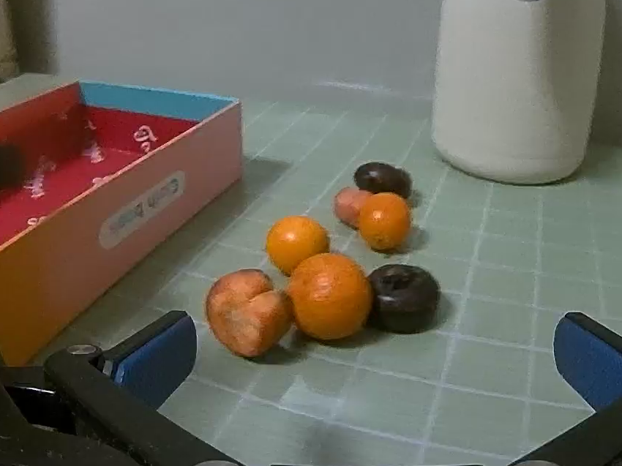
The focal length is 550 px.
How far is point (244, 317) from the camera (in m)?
0.218
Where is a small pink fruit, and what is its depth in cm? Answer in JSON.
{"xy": [347, 203], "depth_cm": 32.9}
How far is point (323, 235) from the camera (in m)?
0.282
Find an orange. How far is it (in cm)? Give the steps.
Location: (331, 292)
Endpoints: (319, 254), (343, 338)
Size in the image = √((343 − 319)² + (338 − 254)²) = 87 px
Physical size ≈ 3.8 cm
Depth = focal length × physical size / size in the image = 550 × 3.8 / 87 = 24.0 cm
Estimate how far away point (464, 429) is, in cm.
19.7
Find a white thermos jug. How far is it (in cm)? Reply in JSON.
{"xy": [517, 64], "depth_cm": 36.4}
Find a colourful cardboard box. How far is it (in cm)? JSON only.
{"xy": [131, 140], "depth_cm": 41.3}
